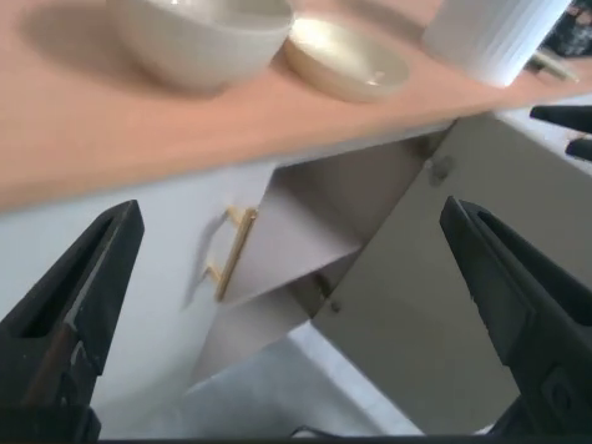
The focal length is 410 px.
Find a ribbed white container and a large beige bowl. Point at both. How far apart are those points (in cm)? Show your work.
Ribbed white container: at (485, 35), depth ≈ 54.2 cm
Large beige bowl: at (203, 43), depth ≈ 25.3 cm
Offset across the image ≈ 36.6 cm
Depth offset = 54.2 - 25.3 = 28.9 cm
Total distance = sqrt(offset across the image^2 + depth offset^2) = sqrt(36.6^2 + 28.9^2) = 46.6 cm
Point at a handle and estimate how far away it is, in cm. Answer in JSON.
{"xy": [242, 217], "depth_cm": 37.2}
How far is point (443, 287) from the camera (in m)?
0.698
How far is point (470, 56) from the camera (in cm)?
56.2
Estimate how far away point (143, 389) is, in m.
0.585
